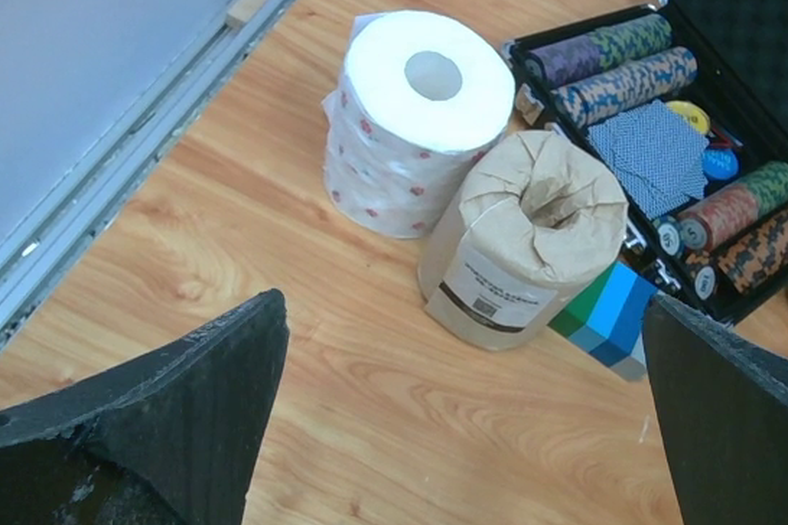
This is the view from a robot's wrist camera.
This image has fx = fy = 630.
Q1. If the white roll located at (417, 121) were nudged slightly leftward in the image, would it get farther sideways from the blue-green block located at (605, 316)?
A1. Yes

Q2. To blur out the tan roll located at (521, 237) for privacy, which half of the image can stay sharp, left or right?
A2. Left

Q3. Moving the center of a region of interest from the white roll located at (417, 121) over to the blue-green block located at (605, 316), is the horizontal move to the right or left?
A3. Right

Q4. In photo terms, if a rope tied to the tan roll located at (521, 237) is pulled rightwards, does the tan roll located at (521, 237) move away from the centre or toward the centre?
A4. Away from the centre

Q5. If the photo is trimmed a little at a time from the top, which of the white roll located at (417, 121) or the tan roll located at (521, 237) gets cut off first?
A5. The white roll

